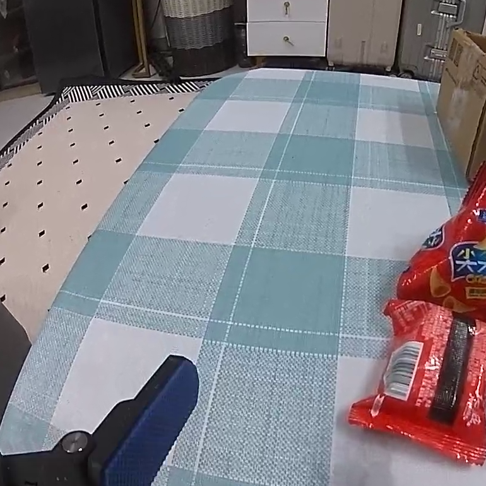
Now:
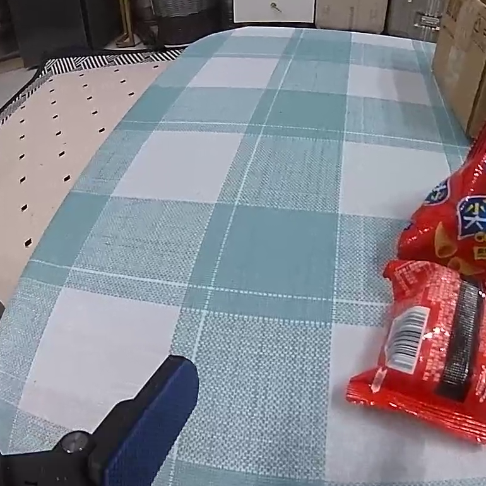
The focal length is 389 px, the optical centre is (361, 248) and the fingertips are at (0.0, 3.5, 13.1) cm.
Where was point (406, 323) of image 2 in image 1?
[402, 356]
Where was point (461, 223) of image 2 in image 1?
[453, 267]
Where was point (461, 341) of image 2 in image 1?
[451, 371]
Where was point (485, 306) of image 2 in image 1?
[474, 341]
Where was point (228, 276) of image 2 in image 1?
[246, 312]
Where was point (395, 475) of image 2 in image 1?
out of view
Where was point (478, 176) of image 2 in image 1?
[470, 223]
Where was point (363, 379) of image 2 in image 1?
[364, 405]
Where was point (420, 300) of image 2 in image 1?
[415, 336]
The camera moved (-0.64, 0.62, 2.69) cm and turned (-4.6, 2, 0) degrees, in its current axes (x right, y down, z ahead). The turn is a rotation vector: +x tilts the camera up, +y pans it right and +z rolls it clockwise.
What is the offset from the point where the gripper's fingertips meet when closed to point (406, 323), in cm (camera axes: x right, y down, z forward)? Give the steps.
In image 1: (402, 356)
Lens distortion: small
Without the rotation = (402, 356) rotated by (4.6, -2, 0) degrees = (388, 323)
Parallax in x = 388 - 406 = -18 px
Pixels from centre = 388 - 361 = 27 px
Depth = (focal length * move right - pixels from centre * move ahead) / parallax = (389 * (-0.64) - 27 * 2.69) / (-18) = (-248.96 - 72.63) / (-18) = -321.59 / (-18) = 17.9 cm
Right of the camera = (x - centre x) * depth / focal length = (406 - 361) * 17.9 / 389 = 2.1 cm
Down from the camera = (y - centre y) * depth / focal length = (323 - 248) * 17.9 / 389 = 3.5 cm
From the fingertips = (right, down, depth) - fingertips = (2.1, 3.5, 17.9) - (0.0, 3.5, 13.1) = (2.1, 0.0, 4.8) cm
Between the fingers? no
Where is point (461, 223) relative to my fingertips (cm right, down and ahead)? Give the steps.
In image 1: (453, 267)
Lens distortion: small
Without the rotation = (453, 267) rotated by (4.6, -2, 0) degrees = (439, 236)
Parallax in x = 439 - 461 = -22 px
Pixels from centre = 439 - 361 = 78 px
Depth = (focal length * move right - pixels from centre * move ahead) / parallax = (389 * (-0.64) - 78 * 2.69) / (-22) = (-248.96 - 209.82) / (-22) = -458.78 / (-22) = 20.9 cm
Right of the camera = (x - centre x) * depth / focal length = (461 - 361) * 20.9 / 389 = 5.4 cm
Down from the camera = (y - centre y) * depth / focal length = (223 - 248) * 20.9 / 389 = -1.3 cm
From the fingertips = (right, down, depth) - fingertips = (5.4, -1.3, 20.9) - (0.0, 3.5, 13.1) = (5.4, -4.8, 7.8) cm
Between the fingers? no
